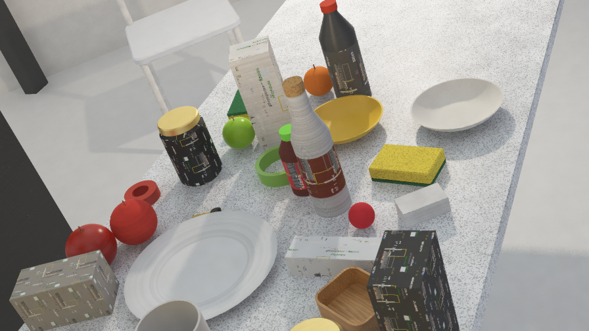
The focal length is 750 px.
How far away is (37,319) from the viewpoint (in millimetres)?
1134

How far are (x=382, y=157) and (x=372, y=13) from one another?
24.14 inches

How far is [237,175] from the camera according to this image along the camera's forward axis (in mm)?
1343

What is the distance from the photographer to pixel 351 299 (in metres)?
1.012

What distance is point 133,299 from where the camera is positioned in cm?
112.7

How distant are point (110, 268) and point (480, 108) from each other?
2.187 feet

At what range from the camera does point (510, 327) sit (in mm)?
1932

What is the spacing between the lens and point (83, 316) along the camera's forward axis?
113.4 centimetres

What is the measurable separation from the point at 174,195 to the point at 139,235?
0.473ft

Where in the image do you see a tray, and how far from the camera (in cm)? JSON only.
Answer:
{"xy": [348, 301], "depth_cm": 101.1}

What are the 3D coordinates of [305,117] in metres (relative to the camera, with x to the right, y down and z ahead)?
(0.016, -0.068, 1.082)

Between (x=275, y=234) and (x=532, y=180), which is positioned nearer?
(x=275, y=234)

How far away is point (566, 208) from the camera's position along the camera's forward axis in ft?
7.282

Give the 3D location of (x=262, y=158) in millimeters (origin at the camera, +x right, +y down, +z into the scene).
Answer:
(-56, -12, 1321)

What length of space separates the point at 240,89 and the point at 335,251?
0.387m

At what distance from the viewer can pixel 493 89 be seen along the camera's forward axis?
128.7cm

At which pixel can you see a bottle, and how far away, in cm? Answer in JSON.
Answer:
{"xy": [315, 154], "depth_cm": 110.1}

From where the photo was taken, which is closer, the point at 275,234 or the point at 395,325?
the point at 395,325

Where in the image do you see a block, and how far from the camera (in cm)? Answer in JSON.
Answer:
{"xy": [422, 205], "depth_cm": 108.9}

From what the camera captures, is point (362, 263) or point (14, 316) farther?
point (14, 316)
